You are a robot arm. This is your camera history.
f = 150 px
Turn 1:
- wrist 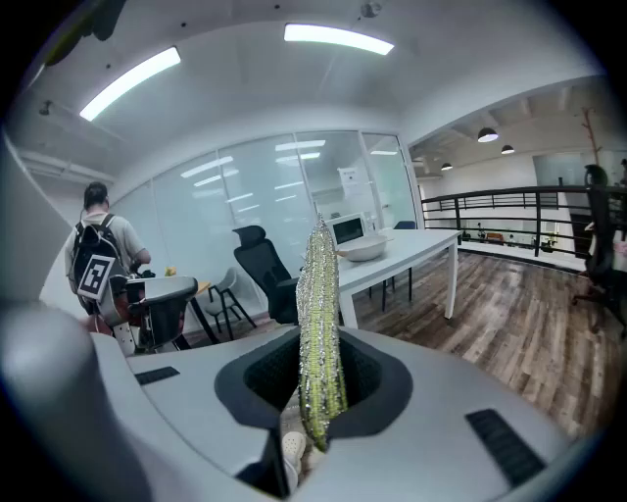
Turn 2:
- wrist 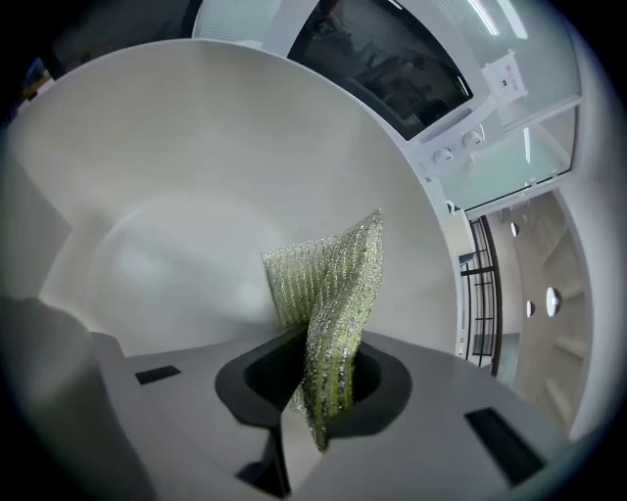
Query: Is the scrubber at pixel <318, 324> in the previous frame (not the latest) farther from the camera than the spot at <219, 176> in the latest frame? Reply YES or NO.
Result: NO
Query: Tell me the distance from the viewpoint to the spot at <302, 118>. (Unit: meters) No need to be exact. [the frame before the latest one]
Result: 1.8 meters
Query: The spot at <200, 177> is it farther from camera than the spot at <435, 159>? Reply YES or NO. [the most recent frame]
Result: NO
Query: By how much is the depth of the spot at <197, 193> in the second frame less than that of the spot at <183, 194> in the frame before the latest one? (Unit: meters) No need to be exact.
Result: 1.4 meters
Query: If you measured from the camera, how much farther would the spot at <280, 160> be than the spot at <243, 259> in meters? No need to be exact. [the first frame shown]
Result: 0.9 meters
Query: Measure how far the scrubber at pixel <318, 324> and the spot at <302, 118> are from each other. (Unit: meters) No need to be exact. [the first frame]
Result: 2.7 meters
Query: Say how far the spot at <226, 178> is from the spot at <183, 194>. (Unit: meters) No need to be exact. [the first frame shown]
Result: 0.6 meters
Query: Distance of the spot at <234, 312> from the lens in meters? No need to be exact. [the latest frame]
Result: 0.1 meters
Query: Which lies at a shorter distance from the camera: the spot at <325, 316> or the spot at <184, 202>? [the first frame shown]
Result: The spot at <325, 316>
